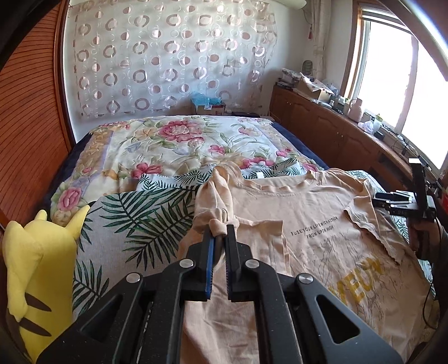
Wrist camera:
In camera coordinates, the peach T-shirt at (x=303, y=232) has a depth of 8.3 inches.
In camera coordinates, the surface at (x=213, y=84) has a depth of 62.7 inches.
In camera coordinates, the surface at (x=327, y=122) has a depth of 49.9 inches.
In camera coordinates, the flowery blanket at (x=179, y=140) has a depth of 34.0 inches.
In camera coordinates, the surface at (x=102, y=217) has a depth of 7.4 inches.
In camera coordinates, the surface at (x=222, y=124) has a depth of 43.2 inches.
